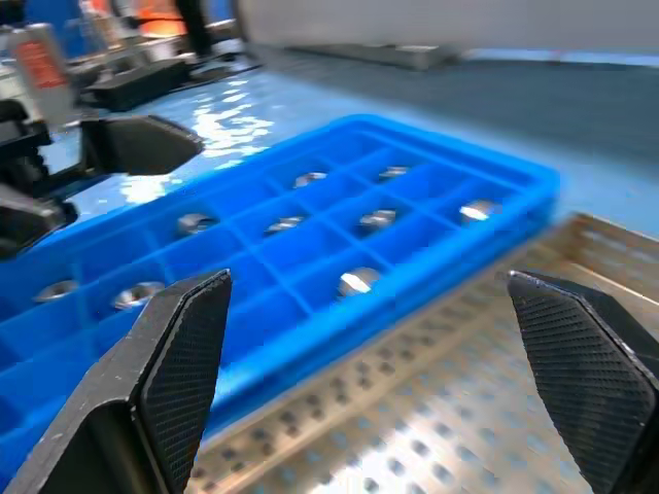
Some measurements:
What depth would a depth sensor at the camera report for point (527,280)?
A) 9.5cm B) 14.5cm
A
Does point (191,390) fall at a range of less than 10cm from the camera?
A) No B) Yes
B
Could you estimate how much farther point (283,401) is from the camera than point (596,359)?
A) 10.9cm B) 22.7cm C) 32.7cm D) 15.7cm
A
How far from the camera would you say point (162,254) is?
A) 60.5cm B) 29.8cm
B
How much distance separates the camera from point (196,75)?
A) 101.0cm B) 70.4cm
A
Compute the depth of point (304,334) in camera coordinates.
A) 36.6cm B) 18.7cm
B
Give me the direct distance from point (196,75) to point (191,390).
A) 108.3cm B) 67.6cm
A
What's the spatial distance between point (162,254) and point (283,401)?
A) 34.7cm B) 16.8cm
B
